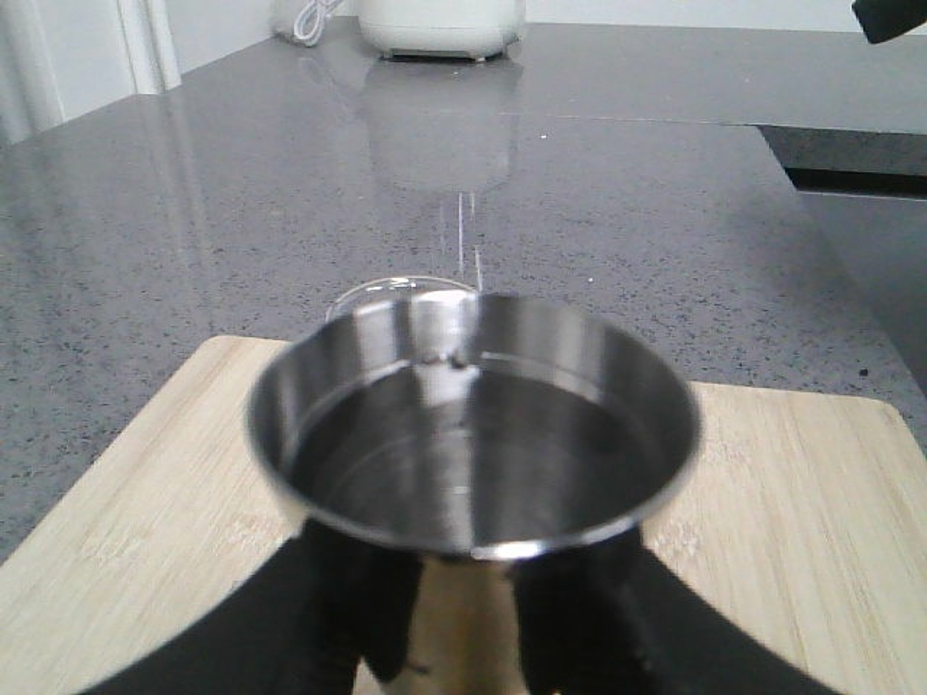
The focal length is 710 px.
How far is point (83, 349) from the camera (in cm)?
33.4
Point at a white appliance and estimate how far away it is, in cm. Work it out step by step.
Position in the image: (474, 29)
Edges: (361, 29), (523, 29)
Apparent size = 523 - 361 = 162 px
True size ≈ 20.8 cm
Depth = focal length × true size / apparent size = 710 × 20.8 / 162 = 91.2 cm
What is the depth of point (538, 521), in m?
0.110
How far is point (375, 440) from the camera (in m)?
0.105
